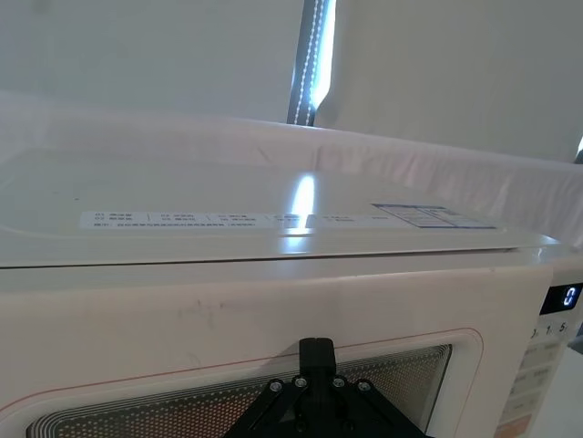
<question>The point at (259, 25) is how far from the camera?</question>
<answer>66.3 cm</answer>
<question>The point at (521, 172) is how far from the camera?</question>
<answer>82.6 cm</answer>
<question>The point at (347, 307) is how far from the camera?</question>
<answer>18.1 cm</answer>
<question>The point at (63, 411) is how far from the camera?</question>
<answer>15.2 cm</answer>
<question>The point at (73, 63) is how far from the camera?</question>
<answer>55.9 cm</answer>
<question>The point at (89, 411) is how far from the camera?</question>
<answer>15.5 cm</answer>
